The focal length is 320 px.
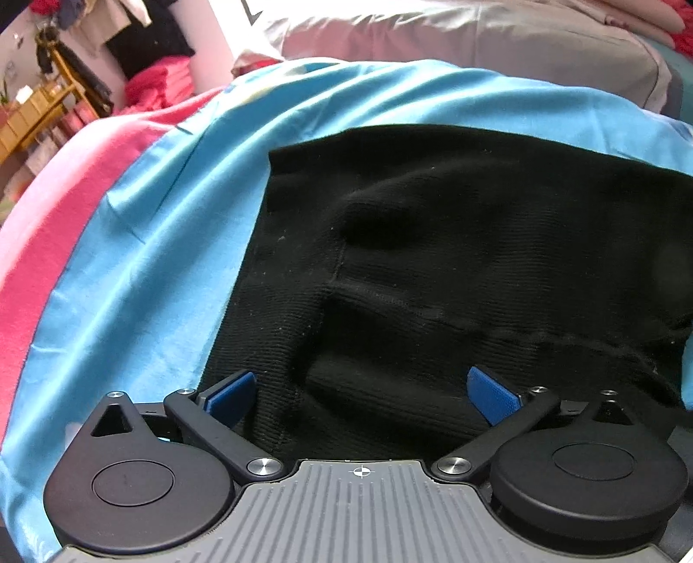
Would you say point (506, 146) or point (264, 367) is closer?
point (264, 367)

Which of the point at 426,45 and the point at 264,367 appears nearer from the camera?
the point at 264,367

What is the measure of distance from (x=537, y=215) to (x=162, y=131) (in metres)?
0.367

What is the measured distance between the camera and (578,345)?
13.8 cm

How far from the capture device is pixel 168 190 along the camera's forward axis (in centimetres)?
24.5

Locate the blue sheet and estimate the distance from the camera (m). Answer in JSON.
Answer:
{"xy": [152, 260], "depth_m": 0.203}

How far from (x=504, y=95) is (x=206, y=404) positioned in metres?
0.305

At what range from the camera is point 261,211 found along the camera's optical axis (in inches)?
8.54

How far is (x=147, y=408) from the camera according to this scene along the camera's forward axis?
0.281ft

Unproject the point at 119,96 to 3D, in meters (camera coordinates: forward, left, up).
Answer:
(1.114, 1.259, 1.040)

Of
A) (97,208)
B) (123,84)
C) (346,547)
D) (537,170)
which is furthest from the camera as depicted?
(123,84)

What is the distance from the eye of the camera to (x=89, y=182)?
22.6 cm

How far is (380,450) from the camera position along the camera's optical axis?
0.432 ft

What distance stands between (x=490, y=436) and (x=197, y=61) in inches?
78.05

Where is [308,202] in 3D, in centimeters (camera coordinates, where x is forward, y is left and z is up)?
(20.7, 3.2, 5.9)

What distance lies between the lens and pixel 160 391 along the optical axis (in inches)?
6.66

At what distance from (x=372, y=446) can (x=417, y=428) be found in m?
0.023

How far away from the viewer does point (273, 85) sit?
0.280 meters
